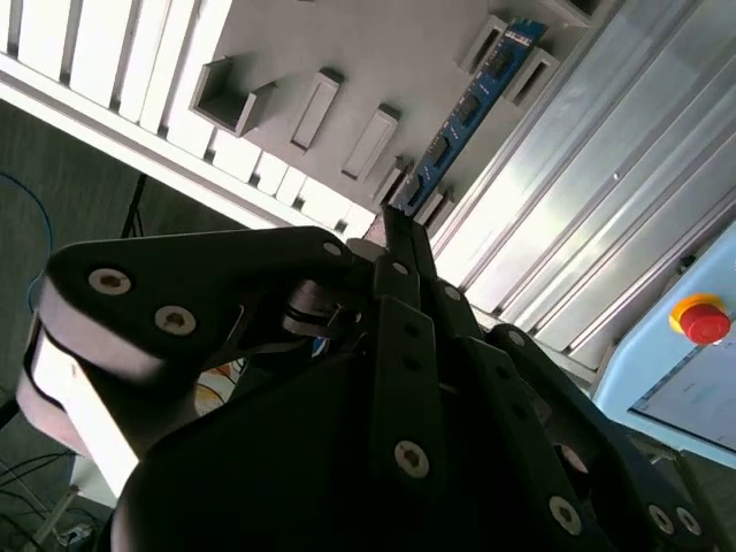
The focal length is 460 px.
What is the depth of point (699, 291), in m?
0.33
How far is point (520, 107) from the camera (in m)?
0.29
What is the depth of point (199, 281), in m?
0.08
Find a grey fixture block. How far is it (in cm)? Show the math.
Location: (231, 109)
Endpoints: (199, 76), (262, 115)
Size in the image = √((262 − 199)² + (115 − 76)²) = 74 px
Actual size ≈ 4.7 cm
Distance = focal length × actual size ÷ size in the image = 460 × 4.7 ÷ 74 = 29.2 cm
